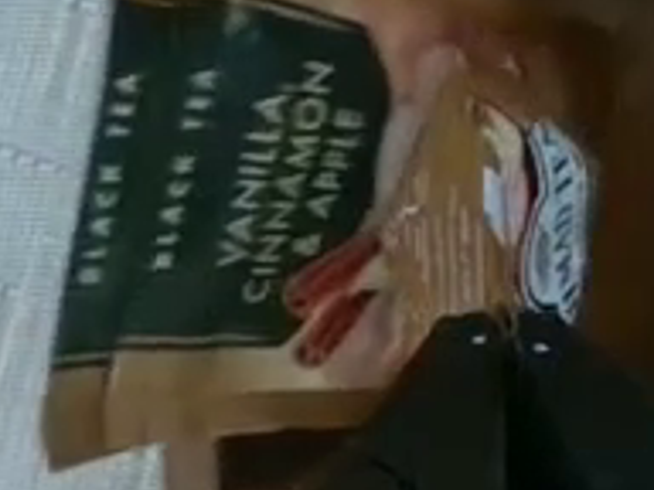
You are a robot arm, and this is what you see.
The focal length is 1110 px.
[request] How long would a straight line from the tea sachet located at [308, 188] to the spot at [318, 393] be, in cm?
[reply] around 2.3 centimeters
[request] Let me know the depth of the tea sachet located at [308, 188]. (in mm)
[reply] around 127 millimeters
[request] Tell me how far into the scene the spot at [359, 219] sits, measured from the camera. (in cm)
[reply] around 12.9 centimeters
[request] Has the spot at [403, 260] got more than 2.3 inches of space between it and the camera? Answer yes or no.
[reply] yes
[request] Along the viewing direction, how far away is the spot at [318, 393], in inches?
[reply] around 5.1 inches
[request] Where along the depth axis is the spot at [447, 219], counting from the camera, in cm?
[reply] around 12.4 centimeters
